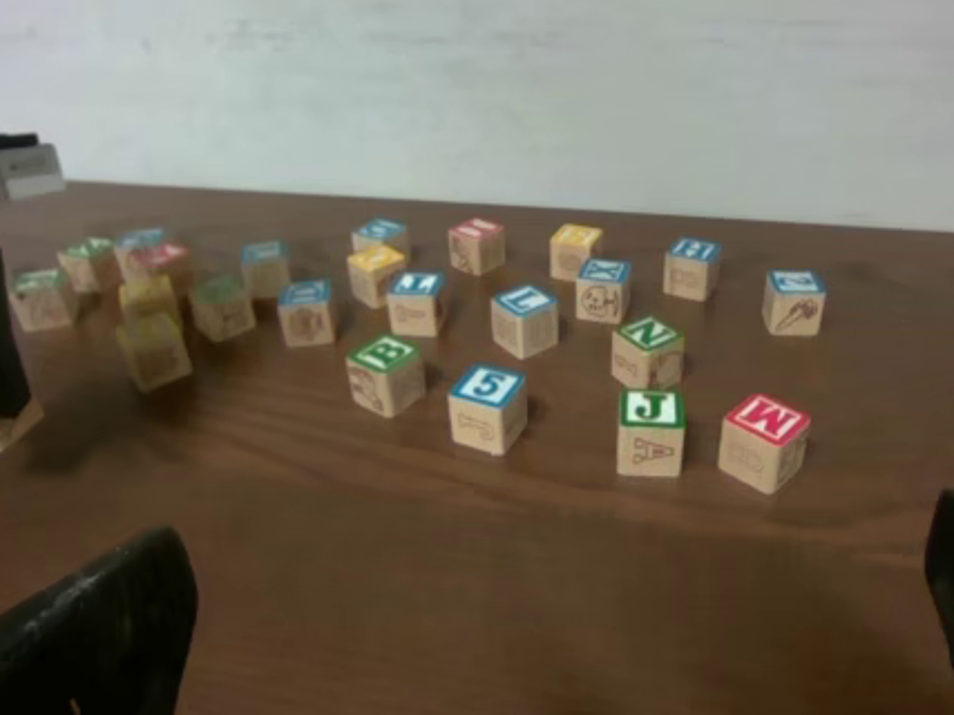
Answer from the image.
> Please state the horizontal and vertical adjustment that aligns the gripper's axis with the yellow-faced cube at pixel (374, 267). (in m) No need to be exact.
Left: 0.11 m, down: 0.10 m
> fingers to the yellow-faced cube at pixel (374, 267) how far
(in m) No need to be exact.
Roughly 0.41 m
